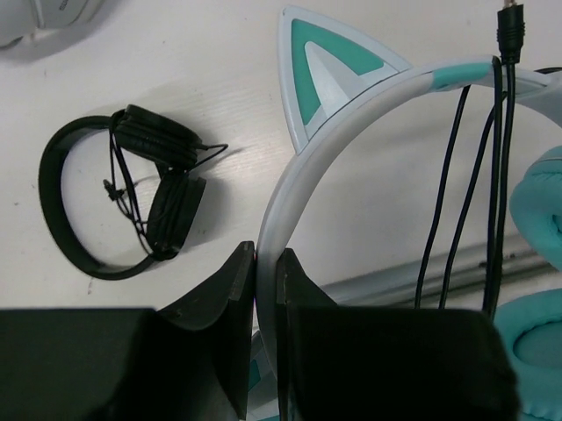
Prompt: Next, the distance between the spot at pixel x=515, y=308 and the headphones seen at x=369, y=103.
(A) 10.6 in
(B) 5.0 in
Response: (B)

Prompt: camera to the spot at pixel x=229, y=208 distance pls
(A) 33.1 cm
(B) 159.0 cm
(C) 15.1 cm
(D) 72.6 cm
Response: (A)

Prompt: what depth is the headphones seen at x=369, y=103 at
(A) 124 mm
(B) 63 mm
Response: (A)

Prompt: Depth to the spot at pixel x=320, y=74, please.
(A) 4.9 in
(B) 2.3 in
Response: (A)

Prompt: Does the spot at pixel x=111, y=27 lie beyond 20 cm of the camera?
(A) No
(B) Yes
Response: (B)

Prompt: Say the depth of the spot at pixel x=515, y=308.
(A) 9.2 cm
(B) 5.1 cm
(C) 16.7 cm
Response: (C)

